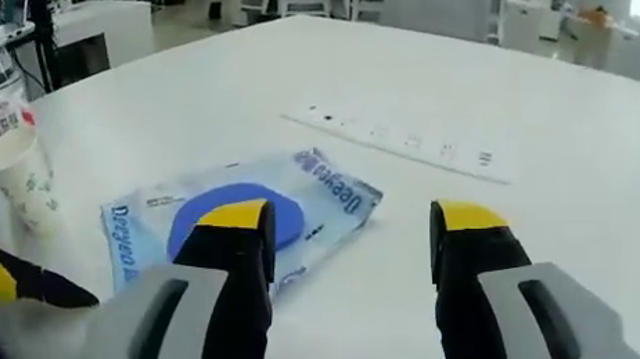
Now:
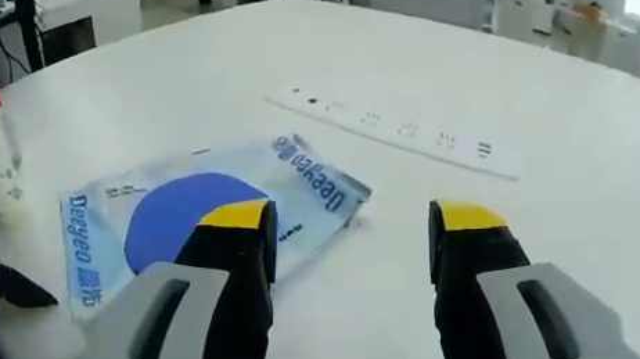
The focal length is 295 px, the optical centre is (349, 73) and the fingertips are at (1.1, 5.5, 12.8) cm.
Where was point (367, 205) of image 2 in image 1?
[379, 208]
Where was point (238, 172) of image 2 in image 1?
[267, 182]
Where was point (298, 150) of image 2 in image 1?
[319, 161]
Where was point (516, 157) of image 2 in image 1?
[516, 163]
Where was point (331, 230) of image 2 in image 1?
[349, 230]
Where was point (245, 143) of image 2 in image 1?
[266, 156]
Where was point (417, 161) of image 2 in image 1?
[423, 169]
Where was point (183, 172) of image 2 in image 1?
[217, 183]
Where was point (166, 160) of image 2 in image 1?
[198, 172]
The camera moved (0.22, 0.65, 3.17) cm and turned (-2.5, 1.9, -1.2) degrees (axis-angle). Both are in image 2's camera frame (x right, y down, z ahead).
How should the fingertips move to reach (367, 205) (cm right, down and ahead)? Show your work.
In image 1: (379, 208)
Lens distortion: too large to triangulate
Depth ~ 20.2 cm
Right of the camera ~ 1.3 cm
Down from the camera ~ 9.8 cm
From the fingertips = (right, down, depth) - fingertips = (1.3, 9.8, 20.2) - (1.1, 5.5, 12.8) = (0.2, 4.3, 7.4) cm
Would closing now pinch that exact spot? no
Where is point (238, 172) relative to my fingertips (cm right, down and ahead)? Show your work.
In image 1: (267, 182)
Lens distortion: too large to triangulate
Depth ~ 19.8 cm
Right of the camera ~ -8.2 cm
Down from the camera ~ 7.4 cm
From the fingertips = (right, down, depth) - fingertips = (-8.2, 7.4, 19.8) - (1.1, 5.5, 12.8) = (-9.3, 1.9, 7.0) cm
Would closing now pinch that exact spot? no
